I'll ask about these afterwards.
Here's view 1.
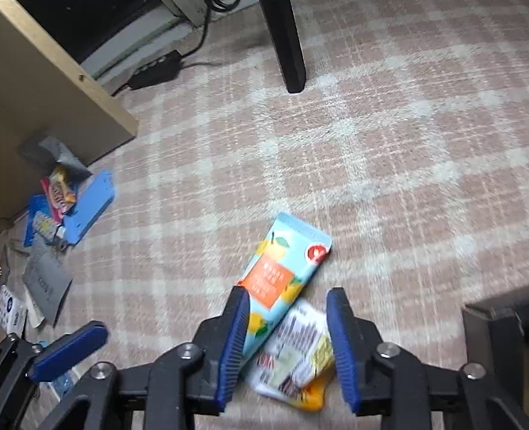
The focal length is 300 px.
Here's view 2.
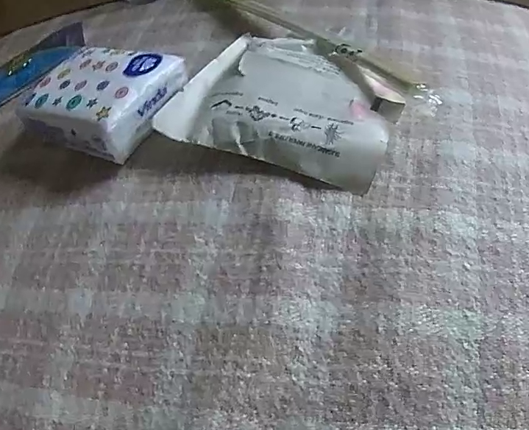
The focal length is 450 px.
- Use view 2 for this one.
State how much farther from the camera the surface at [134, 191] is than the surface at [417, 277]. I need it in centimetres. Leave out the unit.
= 4.1
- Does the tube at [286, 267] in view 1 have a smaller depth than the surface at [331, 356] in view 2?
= no
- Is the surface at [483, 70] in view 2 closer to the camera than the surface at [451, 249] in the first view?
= no
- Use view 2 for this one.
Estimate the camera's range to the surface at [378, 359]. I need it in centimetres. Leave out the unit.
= 12.5
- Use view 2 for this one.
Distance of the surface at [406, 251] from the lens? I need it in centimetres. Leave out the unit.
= 14.6
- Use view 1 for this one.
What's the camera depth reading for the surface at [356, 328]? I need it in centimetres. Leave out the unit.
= 8.3
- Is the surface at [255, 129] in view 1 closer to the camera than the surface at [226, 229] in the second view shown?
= no
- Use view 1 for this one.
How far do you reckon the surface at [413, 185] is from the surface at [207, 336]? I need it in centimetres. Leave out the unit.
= 12.5
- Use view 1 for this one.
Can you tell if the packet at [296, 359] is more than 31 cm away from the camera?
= no
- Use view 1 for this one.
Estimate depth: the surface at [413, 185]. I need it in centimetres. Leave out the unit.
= 14.3
